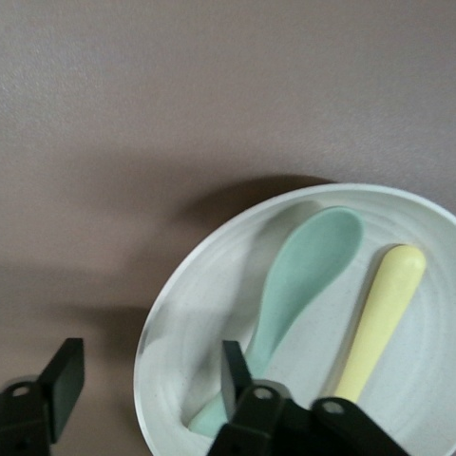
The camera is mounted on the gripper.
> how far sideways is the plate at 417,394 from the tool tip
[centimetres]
Just about 16.1 cm to the right.
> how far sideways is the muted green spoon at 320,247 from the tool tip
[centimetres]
Just about 8.3 cm to the right.
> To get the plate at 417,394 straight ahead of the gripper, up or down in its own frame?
Shift down.
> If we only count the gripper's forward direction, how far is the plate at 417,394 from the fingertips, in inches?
Roughly 2.3 in.
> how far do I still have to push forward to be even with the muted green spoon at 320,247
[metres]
0.024 m forward.
